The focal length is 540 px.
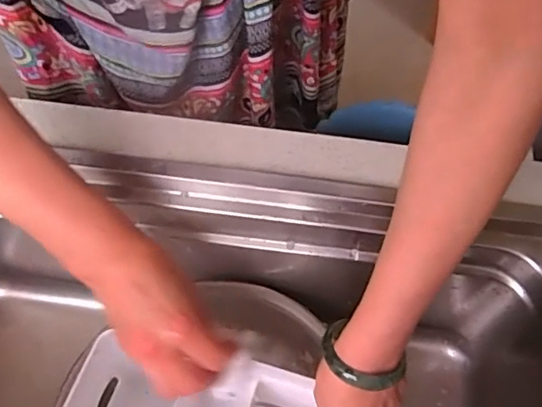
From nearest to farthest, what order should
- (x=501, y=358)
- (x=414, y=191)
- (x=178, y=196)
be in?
(x=414, y=191) < (x=178, y=196) < (x=501, y=358)

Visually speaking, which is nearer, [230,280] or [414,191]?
[414,191]

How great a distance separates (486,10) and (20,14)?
428 millimetres

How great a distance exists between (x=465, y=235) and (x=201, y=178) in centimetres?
24.1

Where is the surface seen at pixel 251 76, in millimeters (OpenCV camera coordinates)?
(-15, -124, 550)

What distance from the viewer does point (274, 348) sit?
580mm

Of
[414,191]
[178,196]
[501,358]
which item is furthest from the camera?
[501,358]

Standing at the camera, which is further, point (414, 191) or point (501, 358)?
point (501, 358)

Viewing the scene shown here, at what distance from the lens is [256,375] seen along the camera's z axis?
1.505 feet

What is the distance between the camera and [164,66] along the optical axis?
0.514 m

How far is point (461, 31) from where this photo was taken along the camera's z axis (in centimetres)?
28.2

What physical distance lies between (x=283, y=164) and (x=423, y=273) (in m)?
0.192

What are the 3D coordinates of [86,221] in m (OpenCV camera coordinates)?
(-0.124, 0.013, 0.393)

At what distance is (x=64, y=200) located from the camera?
390 mm

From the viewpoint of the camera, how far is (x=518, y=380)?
522 mm

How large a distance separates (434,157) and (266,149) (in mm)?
208

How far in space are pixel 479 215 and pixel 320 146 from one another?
20.1 cm

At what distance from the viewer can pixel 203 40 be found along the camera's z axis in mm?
518

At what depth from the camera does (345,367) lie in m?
0.385

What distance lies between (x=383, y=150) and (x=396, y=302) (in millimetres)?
177

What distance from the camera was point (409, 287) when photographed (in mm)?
342

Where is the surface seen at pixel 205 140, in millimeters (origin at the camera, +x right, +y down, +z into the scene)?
(-55, -55, 505)

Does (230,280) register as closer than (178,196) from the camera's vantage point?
No
